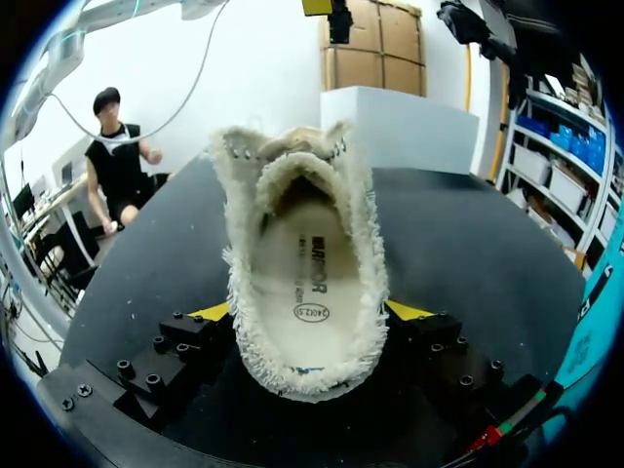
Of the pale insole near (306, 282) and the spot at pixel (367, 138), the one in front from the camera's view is the pale insole near (306, 282).
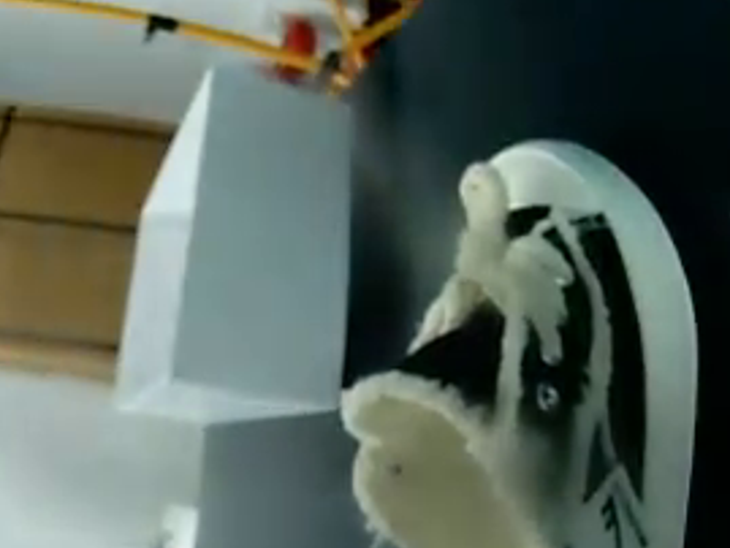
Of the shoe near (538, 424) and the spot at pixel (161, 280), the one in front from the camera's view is the shoe near (538, 424).
